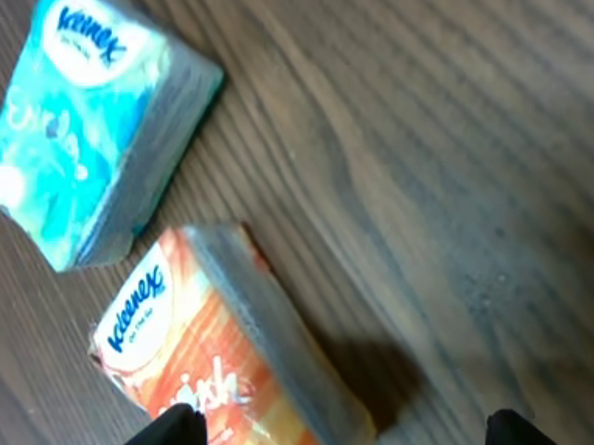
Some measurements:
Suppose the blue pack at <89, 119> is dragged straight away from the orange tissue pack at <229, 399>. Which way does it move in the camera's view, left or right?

Left

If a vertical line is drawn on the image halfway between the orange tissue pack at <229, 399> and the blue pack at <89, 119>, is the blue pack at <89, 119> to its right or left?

Left

